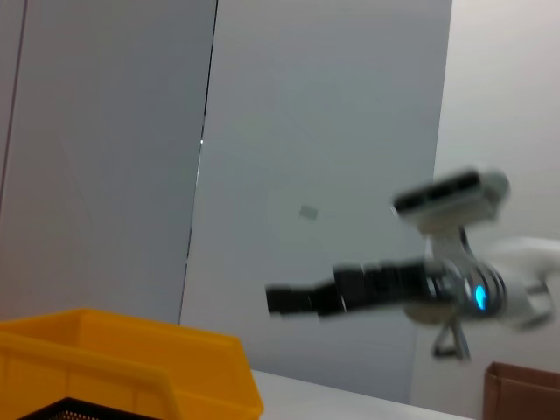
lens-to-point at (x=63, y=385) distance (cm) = 42.3
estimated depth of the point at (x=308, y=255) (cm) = 90.2
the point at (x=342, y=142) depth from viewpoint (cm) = 90.9
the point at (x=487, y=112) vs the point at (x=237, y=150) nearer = point at (x=237, y=150)
